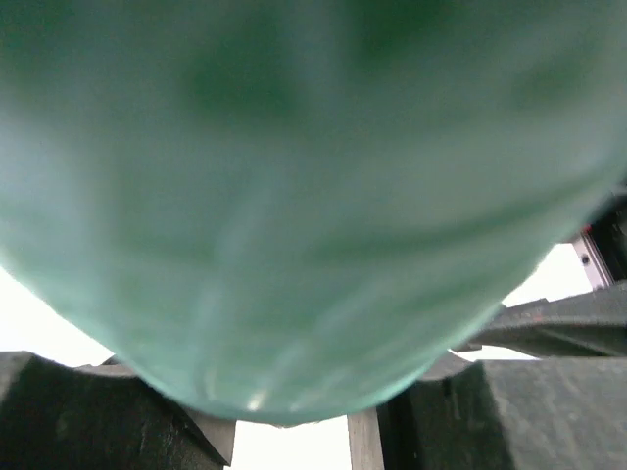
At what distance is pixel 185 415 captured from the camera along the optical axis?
32 millimetres

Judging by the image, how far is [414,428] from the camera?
30mm

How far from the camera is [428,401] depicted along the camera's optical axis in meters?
0.032

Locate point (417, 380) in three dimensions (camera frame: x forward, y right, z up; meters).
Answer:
(0.032, 0.009, -0.012)

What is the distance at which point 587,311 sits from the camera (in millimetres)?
164

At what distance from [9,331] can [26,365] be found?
516 millimetres

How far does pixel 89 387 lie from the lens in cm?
3.2

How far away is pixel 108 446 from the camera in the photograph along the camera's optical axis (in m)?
0.029

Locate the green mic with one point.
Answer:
(294, 196)

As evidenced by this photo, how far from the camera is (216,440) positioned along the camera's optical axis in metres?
0.043

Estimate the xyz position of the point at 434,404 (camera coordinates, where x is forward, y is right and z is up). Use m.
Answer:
(0.031, 0.010, -0.014)

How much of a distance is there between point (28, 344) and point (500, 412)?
1.744 feet

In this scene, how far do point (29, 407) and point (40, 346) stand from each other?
0.503 metres

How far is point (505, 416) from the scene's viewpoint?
0.031m
